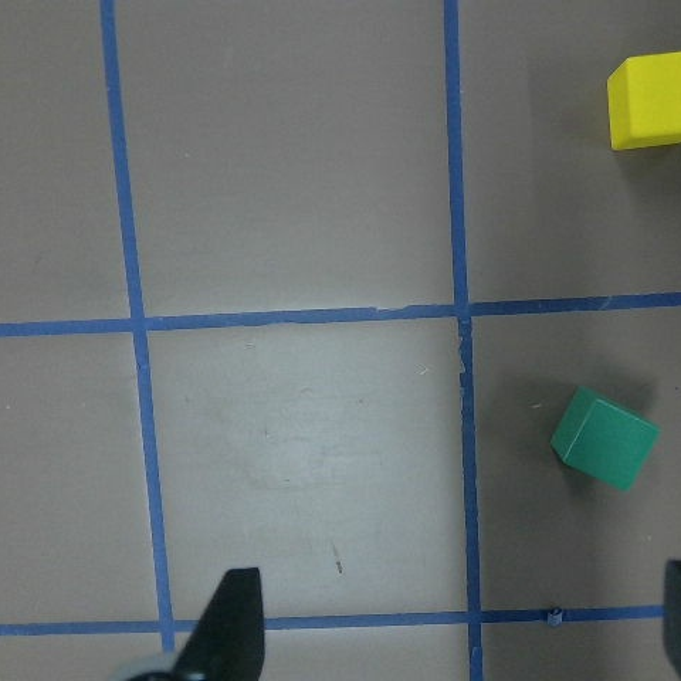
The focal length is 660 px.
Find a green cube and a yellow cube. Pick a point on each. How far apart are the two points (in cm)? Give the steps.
Green cube: at (605, 439), depth ≈ 44.1 cm
Yellow cube: at (659, 98), depth ≈ 41.3 cm
Gap in the image plane ≈ 21.8 cm
Depth gap = 44.1 - 41.3 = 2.8 cm
Distance = √(gap in the image plane² + depth gap²) = √(21.8² + 2.8²) = 22.0 cm
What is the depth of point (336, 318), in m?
0.488
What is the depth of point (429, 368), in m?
0.492
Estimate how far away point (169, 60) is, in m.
0.460
